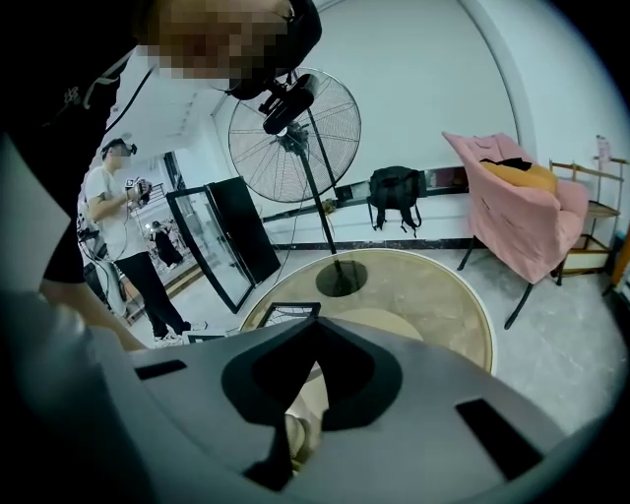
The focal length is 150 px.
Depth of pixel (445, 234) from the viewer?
95 centimeters.

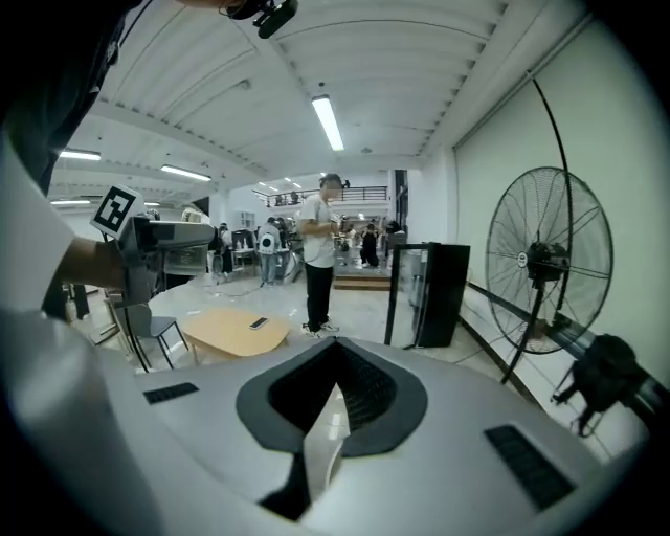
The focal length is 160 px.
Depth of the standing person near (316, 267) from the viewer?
158 centimeters.

